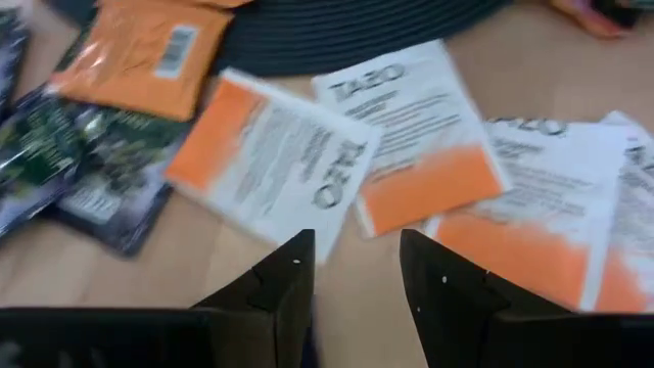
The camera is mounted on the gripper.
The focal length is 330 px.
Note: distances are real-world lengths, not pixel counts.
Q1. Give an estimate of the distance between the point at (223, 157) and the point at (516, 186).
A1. Around 5.0 inches

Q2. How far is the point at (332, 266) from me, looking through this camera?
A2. Around 5.4 inches

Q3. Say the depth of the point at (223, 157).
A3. Around 5.8 inches

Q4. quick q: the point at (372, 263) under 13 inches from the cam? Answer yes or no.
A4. Yes

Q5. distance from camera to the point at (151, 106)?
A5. Around 6.0 inches

